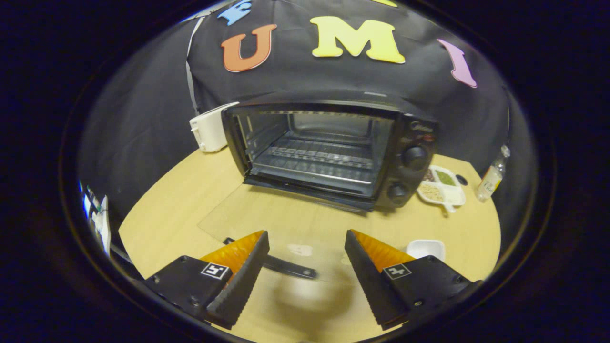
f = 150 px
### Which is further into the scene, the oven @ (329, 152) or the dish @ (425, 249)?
The oven.

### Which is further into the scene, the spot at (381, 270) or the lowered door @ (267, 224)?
The lowered door @ (267, 224).

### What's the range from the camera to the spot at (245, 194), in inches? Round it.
Approximately 13 inches.

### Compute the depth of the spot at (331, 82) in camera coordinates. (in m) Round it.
Approximately 0.48 meters.

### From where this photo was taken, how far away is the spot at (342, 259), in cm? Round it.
Approximately 19 centimeters.

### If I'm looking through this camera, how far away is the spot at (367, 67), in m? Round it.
Approximately 0.40 meters.

